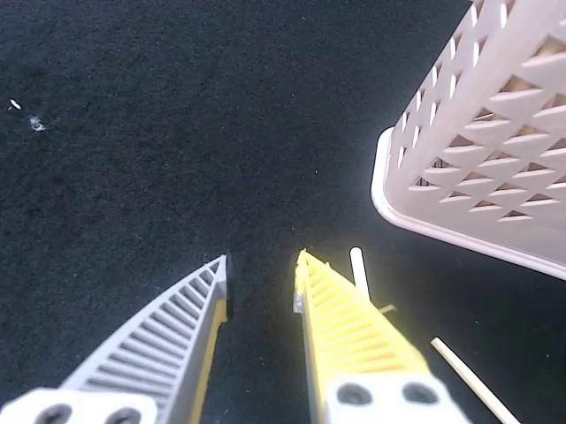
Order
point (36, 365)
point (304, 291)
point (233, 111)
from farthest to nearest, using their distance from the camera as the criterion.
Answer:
point (233, 111)
point (36, 365)
point (304, 291)

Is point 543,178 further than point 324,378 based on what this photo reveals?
Yes

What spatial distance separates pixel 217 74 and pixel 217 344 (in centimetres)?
16.1

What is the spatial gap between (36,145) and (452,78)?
0.644 feet

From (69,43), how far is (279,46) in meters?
0.130

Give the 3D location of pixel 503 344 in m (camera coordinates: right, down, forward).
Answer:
(0.110, 0.066, 0.192)

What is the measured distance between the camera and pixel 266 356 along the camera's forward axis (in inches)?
6.69

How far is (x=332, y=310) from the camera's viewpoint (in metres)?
0.106

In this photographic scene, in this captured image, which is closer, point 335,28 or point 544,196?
point 544,196

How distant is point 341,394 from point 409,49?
284 mm

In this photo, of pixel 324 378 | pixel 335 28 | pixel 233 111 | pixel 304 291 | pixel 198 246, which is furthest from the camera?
pixel 335 28

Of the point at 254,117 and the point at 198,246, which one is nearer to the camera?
the point at 198,246

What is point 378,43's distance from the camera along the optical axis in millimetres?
294

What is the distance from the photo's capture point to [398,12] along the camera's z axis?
12.56 inches

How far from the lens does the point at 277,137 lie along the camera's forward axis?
0.232 metres

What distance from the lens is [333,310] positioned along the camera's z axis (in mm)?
106

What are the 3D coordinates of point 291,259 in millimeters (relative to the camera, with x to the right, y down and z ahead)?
(9, 26, 194)

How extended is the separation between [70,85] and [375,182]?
17.7cm

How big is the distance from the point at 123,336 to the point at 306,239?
0.402 ft

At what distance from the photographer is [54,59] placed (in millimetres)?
230

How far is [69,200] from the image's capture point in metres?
0.189

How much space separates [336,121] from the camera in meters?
0.246

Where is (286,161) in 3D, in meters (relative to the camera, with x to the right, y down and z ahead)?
(0.007, -0.025, 0.224)
